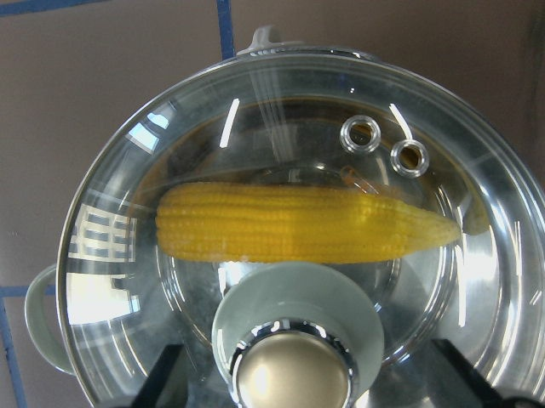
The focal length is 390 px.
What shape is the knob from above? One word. Round
I want to know how far the knob @ (294, 374) is from the camera. Answer in a sentence. From where the picture was taken, the knob @ (294, 374) is about 12.7 cm away.
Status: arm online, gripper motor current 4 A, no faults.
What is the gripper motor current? 4 A
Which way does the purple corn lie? The corn is yellow, not purple, and it lies roughly left to right across the photo.
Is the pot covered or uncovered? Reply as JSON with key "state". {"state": "covered"}
